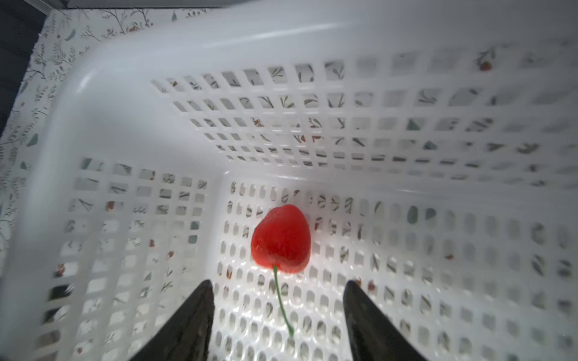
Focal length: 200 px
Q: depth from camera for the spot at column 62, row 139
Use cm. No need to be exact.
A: 9 cm.
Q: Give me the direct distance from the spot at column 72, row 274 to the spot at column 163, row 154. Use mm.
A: 75 mm.
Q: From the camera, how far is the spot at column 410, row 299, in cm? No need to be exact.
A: 12 cm.
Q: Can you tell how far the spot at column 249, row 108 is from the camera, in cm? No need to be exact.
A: 10 cm.
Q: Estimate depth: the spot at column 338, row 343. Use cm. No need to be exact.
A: 13 cm.
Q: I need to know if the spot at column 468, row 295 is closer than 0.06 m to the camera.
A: Nope.
